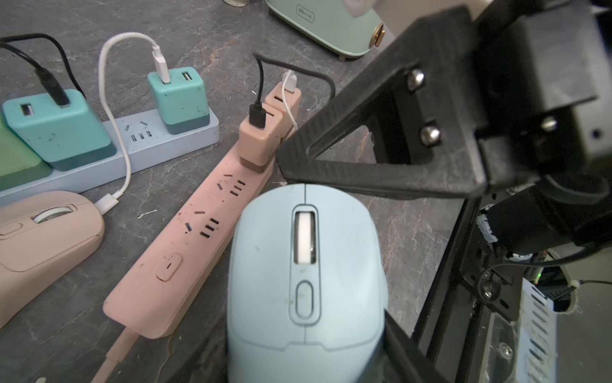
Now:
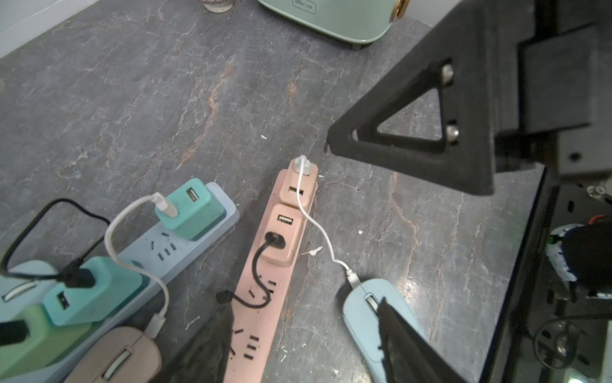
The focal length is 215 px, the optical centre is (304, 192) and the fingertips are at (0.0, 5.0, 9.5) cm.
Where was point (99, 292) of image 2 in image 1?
[69, 114]
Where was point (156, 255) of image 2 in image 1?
[130, 136]
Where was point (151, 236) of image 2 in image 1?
[128, 121]
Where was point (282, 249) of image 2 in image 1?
[262, 130]
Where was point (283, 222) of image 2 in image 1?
[267, 113]
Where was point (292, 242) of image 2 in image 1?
[271, 128]
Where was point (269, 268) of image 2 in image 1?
[241, 169]
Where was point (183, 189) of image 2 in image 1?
[179, 70]
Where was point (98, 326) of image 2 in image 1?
[46, 172]
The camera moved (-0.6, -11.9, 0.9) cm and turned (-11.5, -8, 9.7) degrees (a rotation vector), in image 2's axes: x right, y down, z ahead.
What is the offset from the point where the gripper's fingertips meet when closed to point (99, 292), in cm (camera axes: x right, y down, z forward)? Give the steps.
Match in image 1: (69, 114)
Lens distortion: small
Corrected for the turn = (69, 114) rotated by (11.5, 8, -9.7) degrees = (101, 113)
Parallax in y = 113 - 292 = -179 px
Pixels from centre = 113 - 192 = -79 px
Depth = (focal length · move down - pixels from centre · move ahead) / parallax = (215 · (-11.9) - (-79) · 0.9) / (-179) = (-2558.5 - (-71.1)) / (-179) = -2487.4 / (-179) = 13.9 cm
Right of the camera ≈ -13.3 cm
Down from the camera ≈ 6.0 cm
From the fingertips = (right, down, depth) - fingertips = (-13.3, 6.0, 13.9) - (0.0, 5.0, 9.5) = (-13.3, 1.0, 4.4) cm
Between the fingers? no
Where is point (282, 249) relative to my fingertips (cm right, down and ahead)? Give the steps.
Match in image 1: (262, 130)
Lens distortion: small
Corrected for the turn = (262, 130) rotated by (11.5, 8, -9.7) degrees = (276, 88)
Parallax in y = 88 - 249 = -161 px
Pixels from centre = 88 - 192 = -104 px
Depth = (focal length · move down - pixels from centre · move ahead) / parallax = (215 · (-11.9) - (-104) · 0.9) / (-161) = (-2558.5 - (-93.6)) / (-161) = -2464.9 / (-161) = 15.3 cm
Right of the camera ≈ -1.5 cm
Down from the camera ≈ 3.8 cm
From the fingertips = (right, down, depth) - fingertips = (-1.5, 3.8, 15.3) - (0.0, 5.0, 9.5) = (-1.5, -1.2, 5.8) cm
Between the fingers? no
